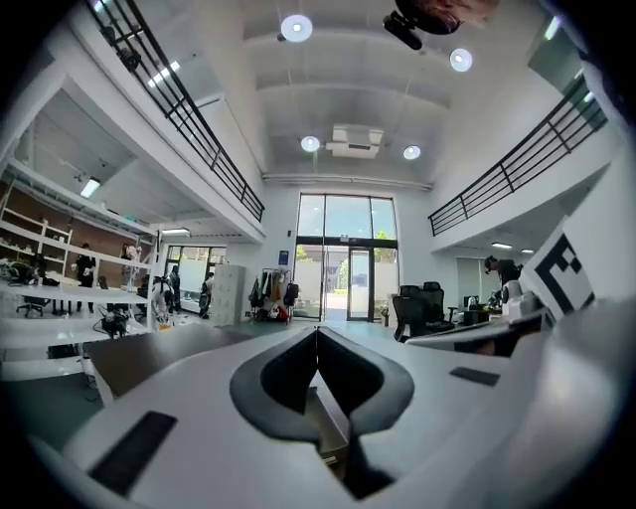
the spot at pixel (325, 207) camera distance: 13.3 feet
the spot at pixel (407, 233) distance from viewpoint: 11.7 feet
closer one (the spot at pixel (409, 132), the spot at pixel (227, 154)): the spot at pixel (227, 154)
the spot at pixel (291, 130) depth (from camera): 10.4 feet
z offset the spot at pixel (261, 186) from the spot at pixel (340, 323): 1.7 feet
